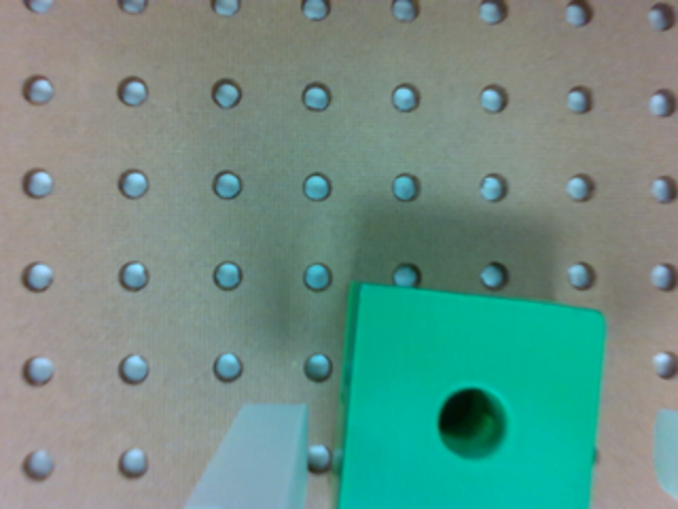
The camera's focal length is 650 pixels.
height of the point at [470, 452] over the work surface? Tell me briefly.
Measured up from the work surface, the point at [470, 452] is at 1.0 inches.
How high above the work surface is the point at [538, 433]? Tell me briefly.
Measured up from the work surface, the point at [538, 433] is at 1.2 inches.
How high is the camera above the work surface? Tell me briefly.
The lens's height over the work surface is 7.2 inches.
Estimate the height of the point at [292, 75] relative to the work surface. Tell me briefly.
Measured up from the work surface, the point at [292, 75] is at 0.0 inches.
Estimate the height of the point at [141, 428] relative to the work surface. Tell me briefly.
Measured up from the work surface, the point at [141, 428] is at 0.0 inches.
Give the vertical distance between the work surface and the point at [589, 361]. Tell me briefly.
Relative to the work surface, the height of the point at [589, 361] is 1.2 inches.
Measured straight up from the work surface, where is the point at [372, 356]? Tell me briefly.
Measured up from the work surface, the point at [372, 356] is at 1.2 inches.
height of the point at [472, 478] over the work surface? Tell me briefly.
Measured up from the work surface, the point at [472, 478] is at 1.2 inches.
